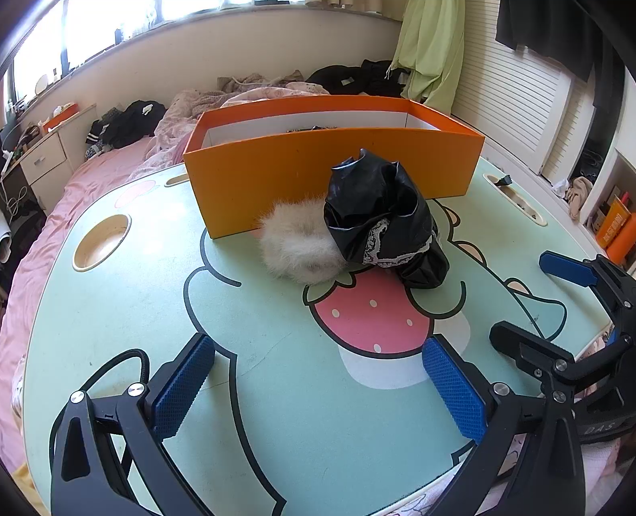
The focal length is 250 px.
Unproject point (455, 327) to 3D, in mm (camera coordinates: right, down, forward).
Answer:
(77, 38, 118)

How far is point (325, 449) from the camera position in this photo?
79mm

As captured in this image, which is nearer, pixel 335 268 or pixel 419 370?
pixel 419 370

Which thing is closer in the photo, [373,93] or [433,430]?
[433,430]

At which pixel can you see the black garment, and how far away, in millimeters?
[381, 222], 108 millimeters

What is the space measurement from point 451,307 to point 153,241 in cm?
21.5

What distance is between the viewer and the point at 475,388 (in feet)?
0.20

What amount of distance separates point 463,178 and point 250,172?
186mm

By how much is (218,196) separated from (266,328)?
0.274 feet

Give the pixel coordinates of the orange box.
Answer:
[326, 166]

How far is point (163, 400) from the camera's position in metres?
0.06

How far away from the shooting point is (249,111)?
0.20 metres

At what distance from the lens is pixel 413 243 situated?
0.11m

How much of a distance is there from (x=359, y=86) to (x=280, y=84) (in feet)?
1.33

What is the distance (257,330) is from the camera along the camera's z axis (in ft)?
0.39

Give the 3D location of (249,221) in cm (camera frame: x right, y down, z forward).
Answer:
(-4.6, -2.5, 16.1)

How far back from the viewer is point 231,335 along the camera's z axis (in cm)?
11.5

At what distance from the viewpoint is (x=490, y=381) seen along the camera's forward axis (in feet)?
0.31

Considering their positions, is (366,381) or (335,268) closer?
(366,381)
